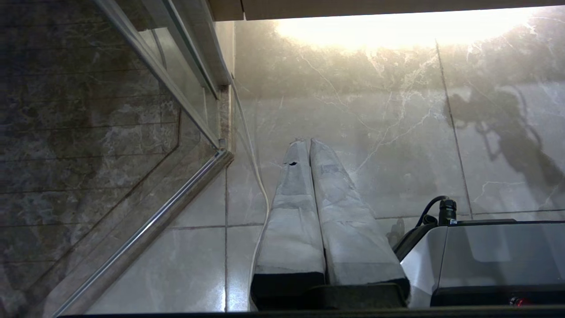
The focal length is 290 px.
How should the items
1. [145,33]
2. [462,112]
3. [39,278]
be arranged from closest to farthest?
[145,33] < [39,278] < [462,112]

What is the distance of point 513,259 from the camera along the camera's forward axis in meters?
0.42

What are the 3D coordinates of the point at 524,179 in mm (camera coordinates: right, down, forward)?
(599, 37, 694)

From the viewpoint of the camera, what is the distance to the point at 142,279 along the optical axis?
2.106 ft

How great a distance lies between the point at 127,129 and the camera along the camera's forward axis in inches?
28.22

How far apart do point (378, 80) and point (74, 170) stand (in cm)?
80.8

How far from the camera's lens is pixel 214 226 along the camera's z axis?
0.67 meters

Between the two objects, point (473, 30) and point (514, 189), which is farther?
point (473, 30)

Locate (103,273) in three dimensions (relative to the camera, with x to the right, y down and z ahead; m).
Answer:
(-0.388, 0.237, 0.618)

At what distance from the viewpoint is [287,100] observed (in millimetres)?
758

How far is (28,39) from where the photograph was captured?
79.0cm

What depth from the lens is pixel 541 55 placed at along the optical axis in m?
0.78

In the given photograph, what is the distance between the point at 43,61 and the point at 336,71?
801 mm

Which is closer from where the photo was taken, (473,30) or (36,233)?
(36,233)

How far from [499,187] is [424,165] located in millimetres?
186

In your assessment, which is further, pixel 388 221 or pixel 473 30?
pixel 473 30

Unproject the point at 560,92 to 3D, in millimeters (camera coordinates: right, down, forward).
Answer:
(742, -193, 751)

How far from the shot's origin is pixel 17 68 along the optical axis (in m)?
0.77

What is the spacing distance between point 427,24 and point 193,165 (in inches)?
29.92

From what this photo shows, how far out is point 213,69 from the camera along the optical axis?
64.3cm

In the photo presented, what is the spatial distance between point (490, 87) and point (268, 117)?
23.77 inches

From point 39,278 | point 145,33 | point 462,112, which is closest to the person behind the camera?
point 145,33

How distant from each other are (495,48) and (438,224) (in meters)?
0.64
